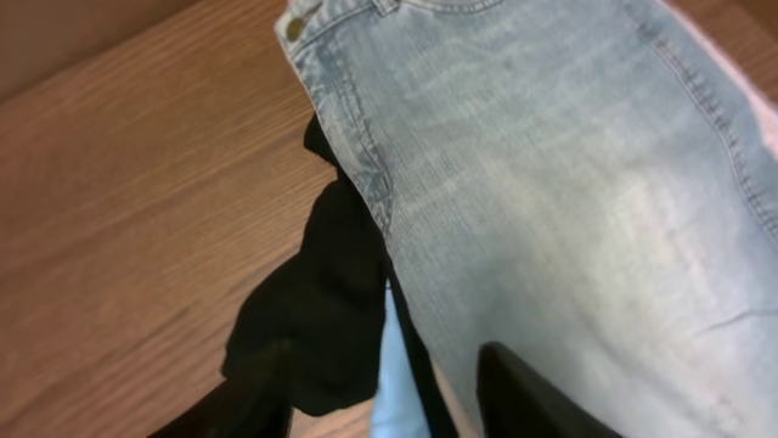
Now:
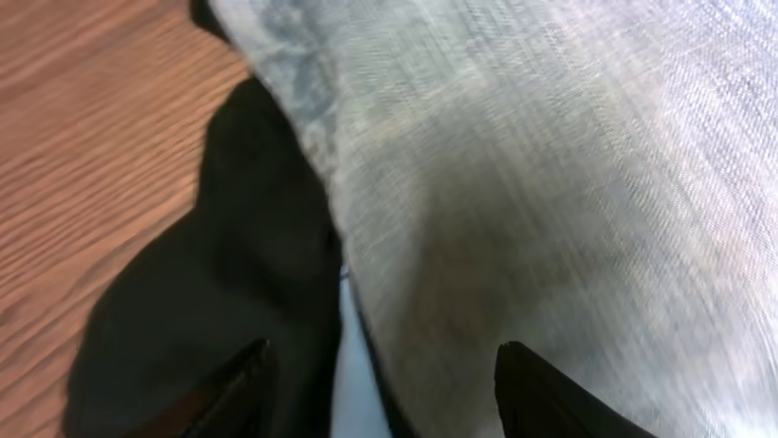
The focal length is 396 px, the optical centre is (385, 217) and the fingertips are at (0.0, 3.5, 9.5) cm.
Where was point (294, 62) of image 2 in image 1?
[371, 176]
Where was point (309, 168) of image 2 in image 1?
[374, 225]
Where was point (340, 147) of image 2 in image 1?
[392, 214]
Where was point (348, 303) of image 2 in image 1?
[389, 303]
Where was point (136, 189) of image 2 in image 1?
[266, 238]
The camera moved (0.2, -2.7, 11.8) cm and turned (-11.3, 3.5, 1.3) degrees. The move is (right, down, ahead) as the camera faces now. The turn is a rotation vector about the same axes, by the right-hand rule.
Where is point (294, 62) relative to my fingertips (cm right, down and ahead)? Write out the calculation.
In image 1: (371, 176)
Lens distortion: small
With the camera's turn undone = (371, 176) rotated by (11.3, -3.5, -1.3) degrees = (344, 95)
Shift in x = 344 − 294 = 50 px
Pixels from centre = 344 − 385 = -41 px
Depth = (focal length × move right − pixels from centre × move ahead) / shift = (396 × 0.2 − (-41) × 11.8) / 50 = (79.2 − (-483.8)) / 50 = 563 / 50 = 11.3 cm
Right of the camera = (x − centre x) × depth / focal length = (294 − 385) × 11.3 / 396 = -2.6 cm
Down from the camera = (y − centre y) × depth / focal length = (62 − 217) × 11.3 / 396 = -4.4 cm
Offset = (right, down, depth) − fingertips = (-2.6, -4.4, 11.3) − (0.0, 3.5, 9.5) = (-2.6, -7.9, 1.8) cm
Would closing now pinch that exact spot? no
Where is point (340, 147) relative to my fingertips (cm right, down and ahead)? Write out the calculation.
In image 1: (392, 214)
Lens distortion: small
With the camera's turn undone = (392, 214) rotated by (11.3, -3.5, -1.3) degrees = (367, 135)
Shift in x = 367 − 340 = 27 px
Pixels from centre = 367 − 385 = -18 px
Depth = (focal length × move right − pixels from centre × move ahead) / shift = (396 × 0.2 − (-18) × 11.8) / 27 = (79.2 − (-212.4)) / 27 = 291.6 / 27 = 10.8 cm
Right of the camera = (x − centre x) × depth / focal length = (340 − 385) × 10.8 / 396 = -1.2 cm
Down from the camera = (y − centre y) × depth / focal length = (147 − 217) × 10.8 / 396 = -1.9 cm
Offset = (right, down, depth) − fingertips = (-1.2, -1.9, 10.8) − (0.0, 3.5, 9.5) = (-1.2, -5.4, 1.3) cm
Would closing now pinch that exact spot? no
